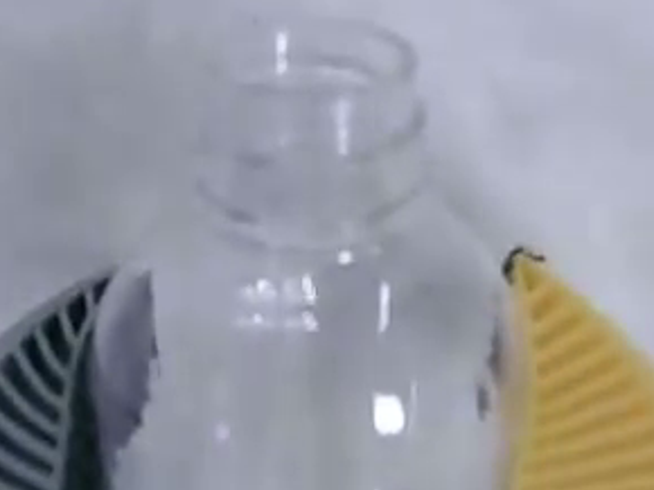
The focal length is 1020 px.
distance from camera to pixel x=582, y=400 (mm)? 127 mm
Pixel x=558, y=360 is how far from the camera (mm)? 134 mm
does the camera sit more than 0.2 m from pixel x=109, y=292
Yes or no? no
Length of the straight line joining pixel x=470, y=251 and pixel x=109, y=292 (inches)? 2.0 in
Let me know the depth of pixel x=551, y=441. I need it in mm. 122 mm
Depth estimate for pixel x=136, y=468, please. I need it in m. 0.129 m
